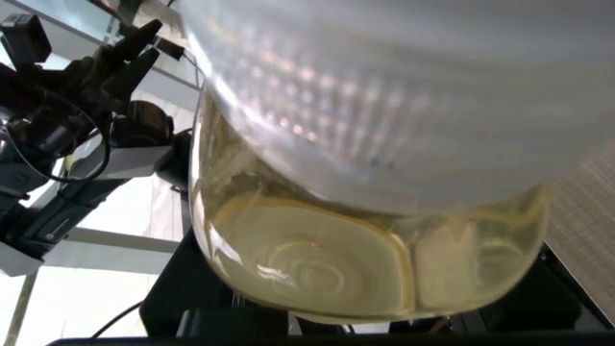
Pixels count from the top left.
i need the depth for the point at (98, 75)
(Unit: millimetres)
About 389 millimetres from the camera.
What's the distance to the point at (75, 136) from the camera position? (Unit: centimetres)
Estimated at 40 centimetres.
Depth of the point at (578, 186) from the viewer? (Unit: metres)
It's roughly 0.25 metres from the lens.
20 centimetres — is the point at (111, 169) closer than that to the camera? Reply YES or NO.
NO
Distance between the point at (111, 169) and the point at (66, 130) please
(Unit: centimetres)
Around 7 centimetres, point to point.
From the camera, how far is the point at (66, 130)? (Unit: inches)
I'd say 15 inches.
